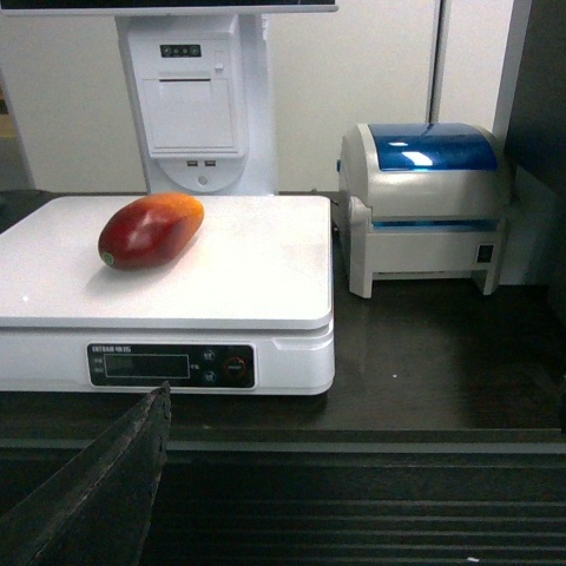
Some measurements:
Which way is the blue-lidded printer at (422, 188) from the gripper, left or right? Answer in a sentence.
It's right for the blue-lidded printer at (422, 188).
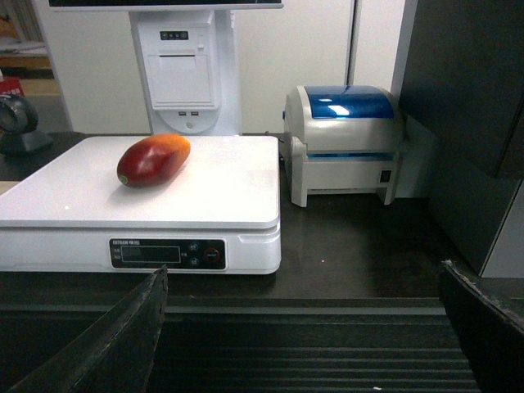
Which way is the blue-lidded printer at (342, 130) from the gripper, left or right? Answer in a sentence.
It's right for the blue-lidded printer at (342, 130).
